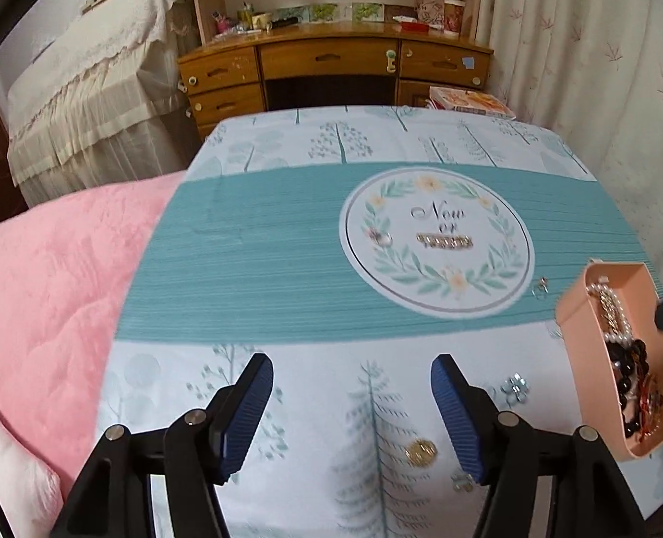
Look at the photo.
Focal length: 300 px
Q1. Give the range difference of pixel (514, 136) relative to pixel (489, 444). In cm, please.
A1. 34.3

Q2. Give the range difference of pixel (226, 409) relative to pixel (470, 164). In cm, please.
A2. -26.8

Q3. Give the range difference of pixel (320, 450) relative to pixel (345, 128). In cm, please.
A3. -24.2

